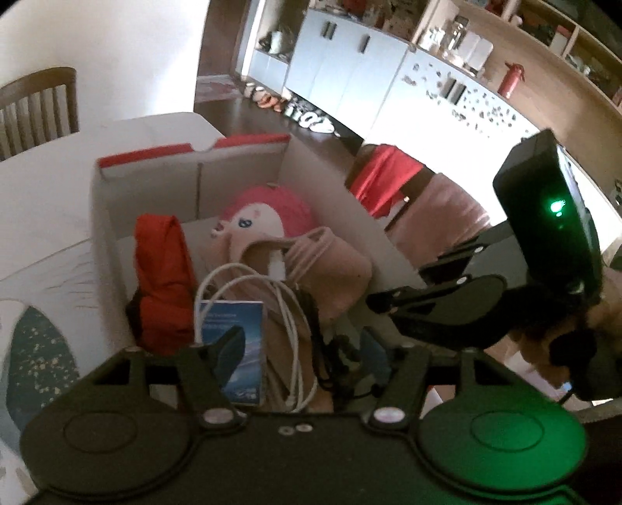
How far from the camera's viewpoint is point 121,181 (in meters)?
0.214

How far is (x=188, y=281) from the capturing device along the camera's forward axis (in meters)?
0.195

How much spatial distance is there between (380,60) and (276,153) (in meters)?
1.731

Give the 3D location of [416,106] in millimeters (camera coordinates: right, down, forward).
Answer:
(659, -951, 1451)

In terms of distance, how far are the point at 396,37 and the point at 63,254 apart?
6.334ft

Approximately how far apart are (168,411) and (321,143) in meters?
2.152

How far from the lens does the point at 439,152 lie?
1.486 m

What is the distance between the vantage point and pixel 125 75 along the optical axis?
0.740 metres

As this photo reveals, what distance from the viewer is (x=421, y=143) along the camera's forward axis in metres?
1.545

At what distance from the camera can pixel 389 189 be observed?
53.5 cm

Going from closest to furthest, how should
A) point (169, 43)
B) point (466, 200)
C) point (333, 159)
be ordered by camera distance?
point (466, 200) < point (169, 43) < point (333, 159)

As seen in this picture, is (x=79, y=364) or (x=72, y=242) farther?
(x=72, y=242)

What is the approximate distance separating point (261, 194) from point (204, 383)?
0.653ft

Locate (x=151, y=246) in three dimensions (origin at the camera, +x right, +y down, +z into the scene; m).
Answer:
(-0.111, -0.014, 0.189)

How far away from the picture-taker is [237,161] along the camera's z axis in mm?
275

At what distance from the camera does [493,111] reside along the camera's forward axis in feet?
3.738

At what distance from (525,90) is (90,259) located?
2.012 meters

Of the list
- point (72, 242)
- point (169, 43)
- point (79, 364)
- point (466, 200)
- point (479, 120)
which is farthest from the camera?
point (479, 120)

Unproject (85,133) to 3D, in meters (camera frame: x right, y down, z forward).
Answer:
(-0.370, -0.223, 0.344)

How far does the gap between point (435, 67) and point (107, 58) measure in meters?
1.607

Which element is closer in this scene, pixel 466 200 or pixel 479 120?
pixel 466 200

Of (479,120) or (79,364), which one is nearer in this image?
(79,364)

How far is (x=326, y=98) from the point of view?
74.84 inches
